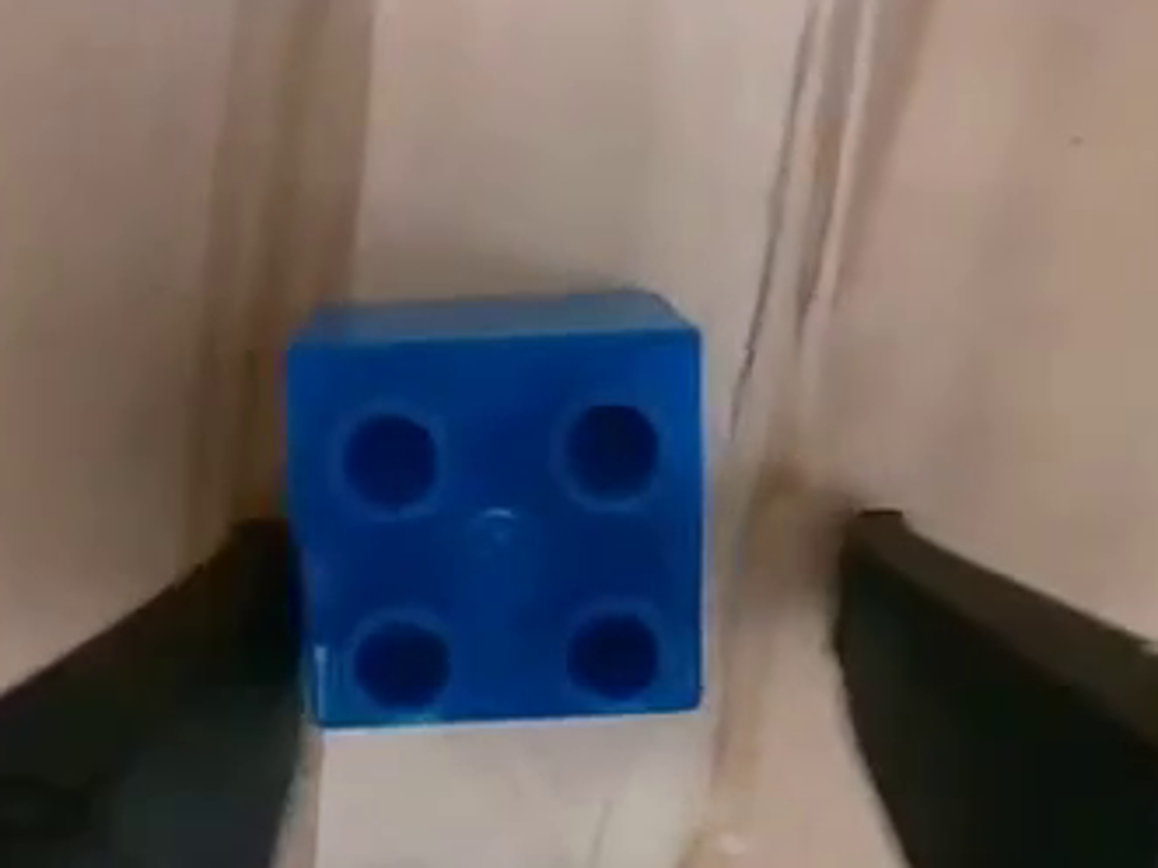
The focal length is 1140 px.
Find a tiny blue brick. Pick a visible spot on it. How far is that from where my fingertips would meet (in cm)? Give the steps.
Where the fingertips would meet: pixel (589, 561), depth ≈ 10.9 cm
Tiny blue brick: pixel (491, 414), depth ≈ 7.8 cm
Forward = object depth − fingertip depth = 7.8 − 10.9 = -3.1 cm
Right of the fingertips ≈ -1.0 cm
Down from the fingertips ≈ -1.5 cm
Distance = √(forward² + right² + down²) = √((-3.1)² + (-1.0)² + (-1.5)²) = 3.6 cm
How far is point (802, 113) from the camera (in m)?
0.096
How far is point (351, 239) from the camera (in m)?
0.096
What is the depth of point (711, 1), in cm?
9.3
